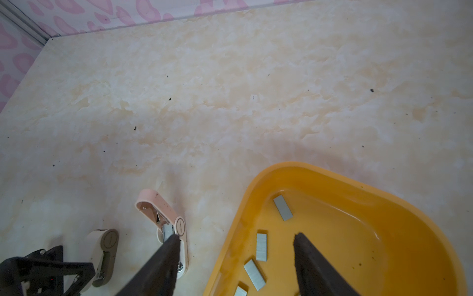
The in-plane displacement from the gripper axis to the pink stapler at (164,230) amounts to 8.8 cm left and 9.3 cm down.
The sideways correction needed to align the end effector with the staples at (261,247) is 3.3 cm right.
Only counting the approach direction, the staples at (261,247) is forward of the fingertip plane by 6.4 cm.
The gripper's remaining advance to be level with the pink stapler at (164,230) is 8.2 cm.
